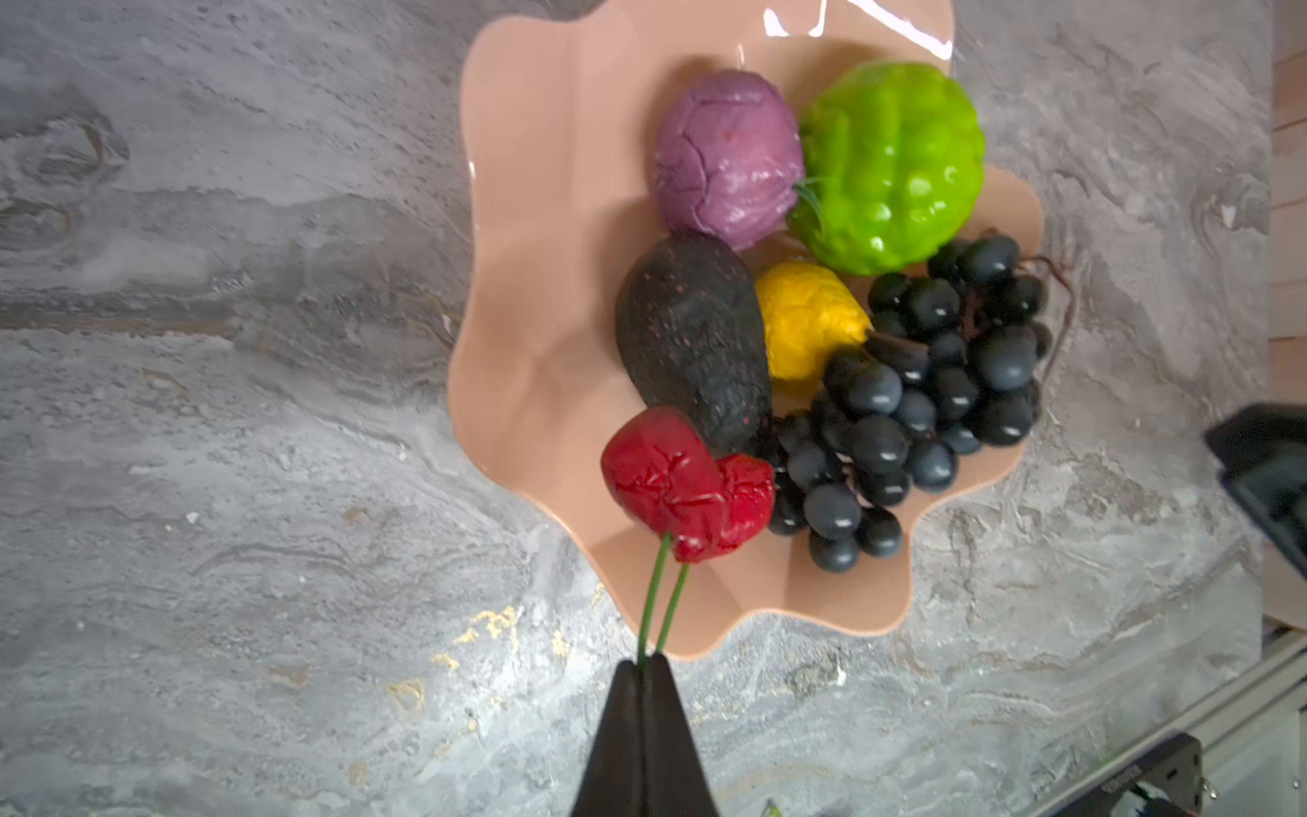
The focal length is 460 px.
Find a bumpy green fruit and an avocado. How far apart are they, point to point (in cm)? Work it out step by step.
Bumpy green fruit: pixel (892, 134), depth ~ 15.3 cm
Avocado: pixel (691, 342), depth ~ 16.2 cm
Gap across the image ~ 9.2 cm
Depth gap = 16.2 - 15.3 = 0.9 cm
Distance = sqrt(gap across the image**2 + depth gap**2) = sqrt(9.2**2 + 0.9**2) = 9.2 cm
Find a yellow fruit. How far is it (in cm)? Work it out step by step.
Location: (814, 318)
Edges: (806, 263), (823, 367)
Apparent size = sqrt((823 - 806)**2 + (367 - 263)**2) = 105 px
True size ~ 4.2 cm
Distance from the camera = focal length * true size / apparent size = 460 * 4.2 / 105 = 18.4 cm
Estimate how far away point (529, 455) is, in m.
0.151
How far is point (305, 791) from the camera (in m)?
0.183
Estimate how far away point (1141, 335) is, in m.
0.346
